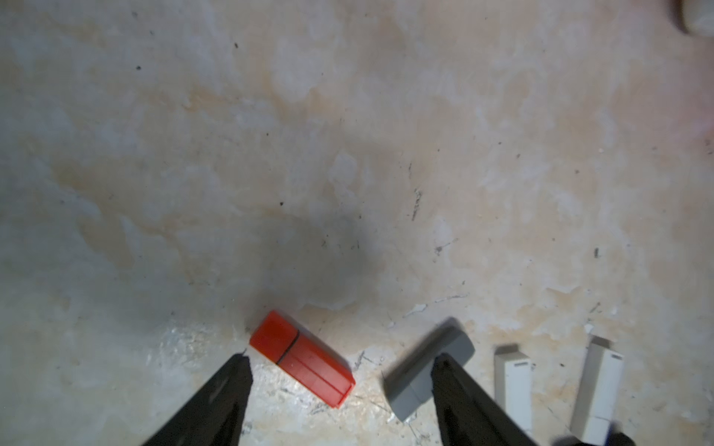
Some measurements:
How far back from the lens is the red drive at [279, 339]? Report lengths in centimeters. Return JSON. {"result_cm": 11.9}
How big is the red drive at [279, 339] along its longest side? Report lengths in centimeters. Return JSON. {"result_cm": 5.4}
